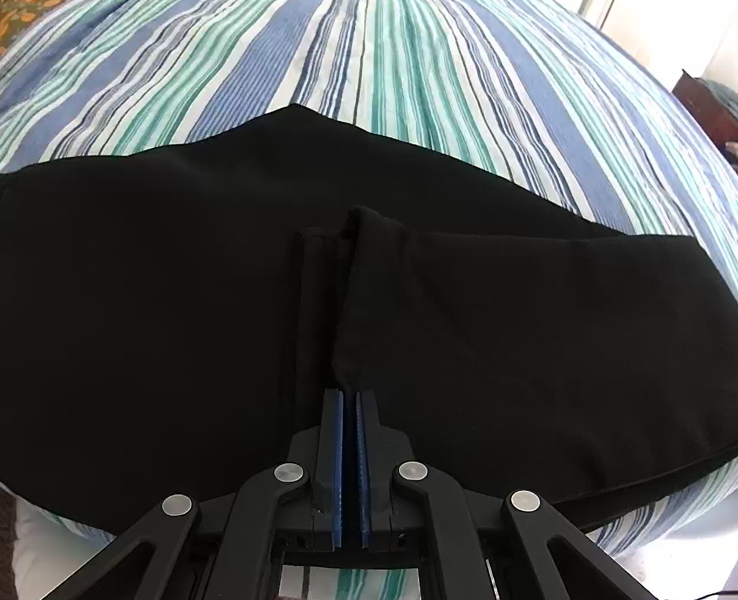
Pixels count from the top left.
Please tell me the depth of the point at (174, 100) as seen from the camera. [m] roughly 0.247 meters
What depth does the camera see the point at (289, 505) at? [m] roughly 0.068 meters
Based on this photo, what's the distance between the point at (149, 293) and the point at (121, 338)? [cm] roughly 2.5 centimeters
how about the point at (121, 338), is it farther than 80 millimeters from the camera yes
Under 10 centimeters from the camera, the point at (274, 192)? no
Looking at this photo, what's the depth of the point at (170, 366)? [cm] roughly 12.9 centimeters
